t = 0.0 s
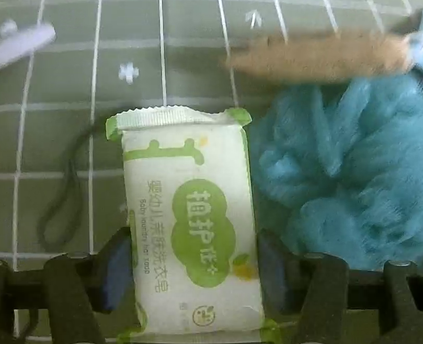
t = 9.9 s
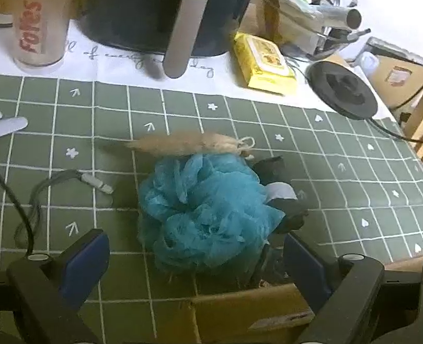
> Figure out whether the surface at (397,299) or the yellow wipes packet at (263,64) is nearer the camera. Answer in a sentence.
The surface at (397,299) is closest.
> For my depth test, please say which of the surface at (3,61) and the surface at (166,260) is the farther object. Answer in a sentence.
The surface at (3,61) is the farther one.
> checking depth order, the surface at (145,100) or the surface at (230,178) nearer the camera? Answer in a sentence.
The surface at (230,178) is the nearer one.
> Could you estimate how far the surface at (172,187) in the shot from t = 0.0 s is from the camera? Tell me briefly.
Looks like 150 mm.
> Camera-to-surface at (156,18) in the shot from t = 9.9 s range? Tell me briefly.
505 mm or so.
